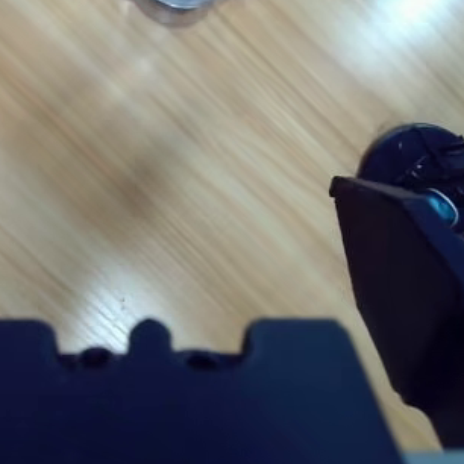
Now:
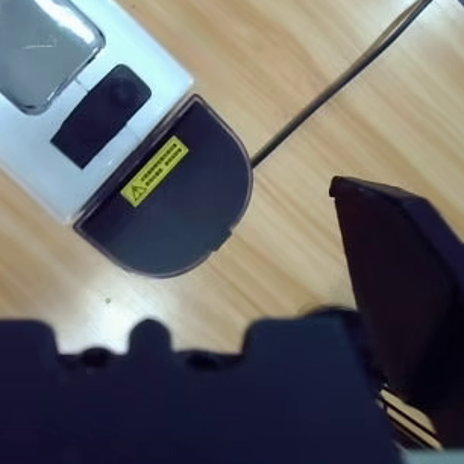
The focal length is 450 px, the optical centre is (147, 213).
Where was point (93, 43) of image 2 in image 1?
out of view
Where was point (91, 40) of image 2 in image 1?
out of view
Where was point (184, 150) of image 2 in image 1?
out of view
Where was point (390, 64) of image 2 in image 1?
out of view
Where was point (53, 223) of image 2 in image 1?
out of view
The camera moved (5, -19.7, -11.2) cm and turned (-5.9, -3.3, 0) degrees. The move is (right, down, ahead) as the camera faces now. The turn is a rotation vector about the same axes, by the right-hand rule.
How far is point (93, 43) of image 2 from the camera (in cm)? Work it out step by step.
Same point in image 1: out of view, so can't triangulate
Depth ≈ 20.0 cm
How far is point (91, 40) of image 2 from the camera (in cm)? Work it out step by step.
Same point in image 1: out of view, so can't triangulate
Depth ≈ 20.0 cm
